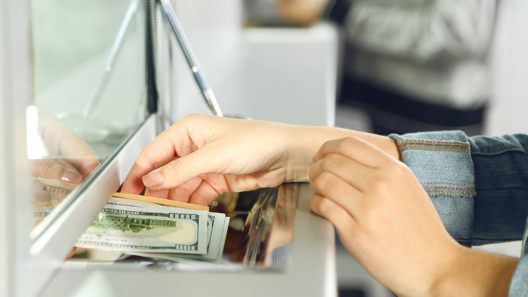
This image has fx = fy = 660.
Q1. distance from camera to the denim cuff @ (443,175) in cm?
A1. 59.9 centimeters

